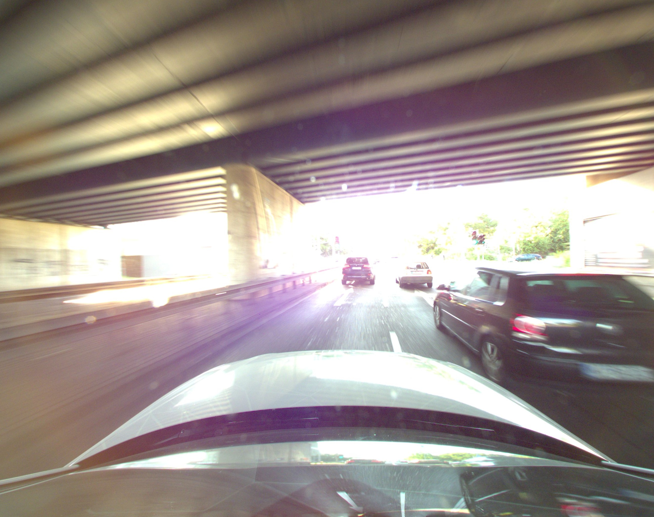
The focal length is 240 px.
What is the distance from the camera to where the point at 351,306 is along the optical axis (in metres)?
7.88

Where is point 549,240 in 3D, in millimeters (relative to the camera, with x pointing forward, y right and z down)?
(52208, 46518, -3447)

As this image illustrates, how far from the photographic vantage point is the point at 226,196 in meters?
8.70

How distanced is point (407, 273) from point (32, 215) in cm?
2626

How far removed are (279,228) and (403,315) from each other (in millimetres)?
6902

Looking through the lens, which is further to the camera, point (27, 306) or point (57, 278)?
point (57, 278)

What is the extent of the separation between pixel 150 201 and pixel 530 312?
61.8 ft

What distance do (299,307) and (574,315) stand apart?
21.6 feet

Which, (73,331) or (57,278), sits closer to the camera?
(73,331)

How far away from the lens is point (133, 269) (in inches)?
1044

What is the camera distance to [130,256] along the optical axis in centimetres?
2657

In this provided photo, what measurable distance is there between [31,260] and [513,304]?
27354 millimetres

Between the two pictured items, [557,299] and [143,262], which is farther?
[143,262]

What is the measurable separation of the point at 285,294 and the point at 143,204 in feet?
40.4

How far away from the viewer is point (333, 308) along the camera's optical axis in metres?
7.65

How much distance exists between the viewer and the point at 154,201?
15056 millimetres

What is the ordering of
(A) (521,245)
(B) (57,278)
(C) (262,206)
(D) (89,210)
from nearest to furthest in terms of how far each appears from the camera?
1. (C) (262,206)
2. (D) (89,210)
3. (B) (57,278)
4. (A) (521,245)

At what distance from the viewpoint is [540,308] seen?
7.73 feet

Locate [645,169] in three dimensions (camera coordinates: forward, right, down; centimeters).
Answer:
(963, 1235, -342)

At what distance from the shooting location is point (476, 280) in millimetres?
3715

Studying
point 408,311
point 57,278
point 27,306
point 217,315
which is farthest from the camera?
point 57,278

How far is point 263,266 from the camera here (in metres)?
9.35

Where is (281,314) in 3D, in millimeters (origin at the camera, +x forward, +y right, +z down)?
(6874, -1408, 1600)
